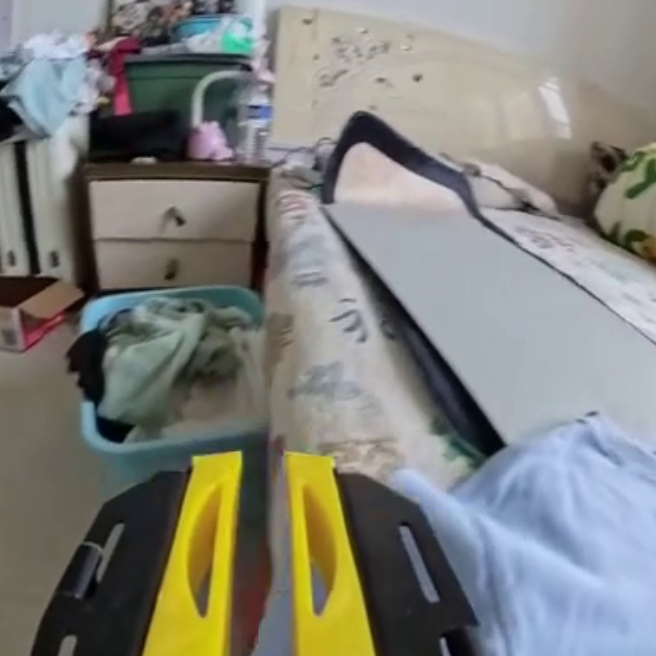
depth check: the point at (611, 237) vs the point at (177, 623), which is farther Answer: The point at (611, 237)
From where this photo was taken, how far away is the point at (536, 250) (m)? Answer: 1.09 m
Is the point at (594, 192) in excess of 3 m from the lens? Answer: No
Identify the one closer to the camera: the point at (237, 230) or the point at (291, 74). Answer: The point at (237, 230)
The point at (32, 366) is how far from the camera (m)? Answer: 1.16 m
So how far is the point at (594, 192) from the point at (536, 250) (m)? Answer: 0.95 m
